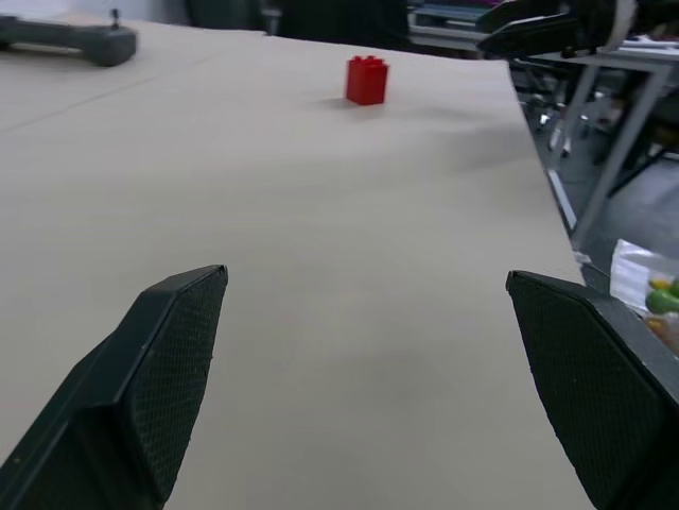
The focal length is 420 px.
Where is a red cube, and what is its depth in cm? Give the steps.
Location: (367, 79)
Opposite edges: (363, 105), (369, 56)
Apparent size = sqrt((369 - 363)^2 + (105 - 56)^2) = 49 px
Actual size: about 4.7 cm
Depth = focal length * actual size / apparent size = 420 * 4.7 / 49 = 40.3 cm
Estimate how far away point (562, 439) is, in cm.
7.6
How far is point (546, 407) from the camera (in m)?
0.082
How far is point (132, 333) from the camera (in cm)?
6.5
